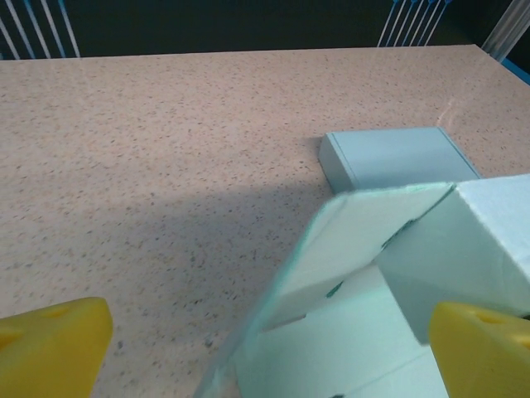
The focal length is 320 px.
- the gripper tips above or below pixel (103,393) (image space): Above
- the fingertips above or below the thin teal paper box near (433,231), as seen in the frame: Below
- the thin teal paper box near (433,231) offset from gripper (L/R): Right: 2.0in
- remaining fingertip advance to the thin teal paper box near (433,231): 0.8in
